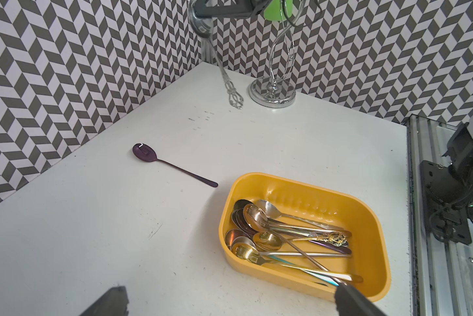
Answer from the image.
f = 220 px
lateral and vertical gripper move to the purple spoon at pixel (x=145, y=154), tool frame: 15.7 cm left, 12.0 cm down.
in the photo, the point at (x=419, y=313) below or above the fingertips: Below.
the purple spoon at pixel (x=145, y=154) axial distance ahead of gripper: 39.0 cm.
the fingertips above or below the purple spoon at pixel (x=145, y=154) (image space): Below.
